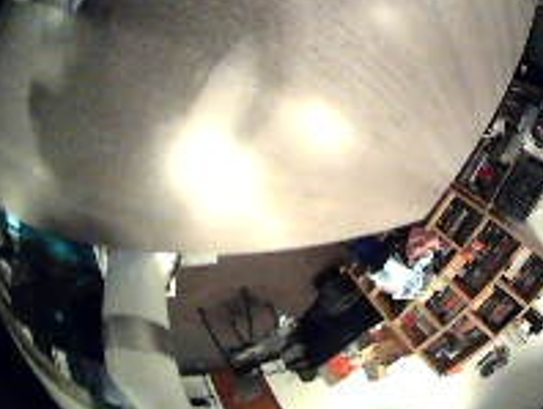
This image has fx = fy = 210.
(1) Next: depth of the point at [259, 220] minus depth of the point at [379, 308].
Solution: -1.672 m
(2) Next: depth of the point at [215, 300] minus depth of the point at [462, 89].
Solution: 1.619 m
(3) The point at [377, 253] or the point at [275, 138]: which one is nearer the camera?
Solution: The point at [275, 138]
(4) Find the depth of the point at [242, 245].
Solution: 0.251 m
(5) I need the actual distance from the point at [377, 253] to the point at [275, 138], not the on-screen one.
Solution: 1.888 m
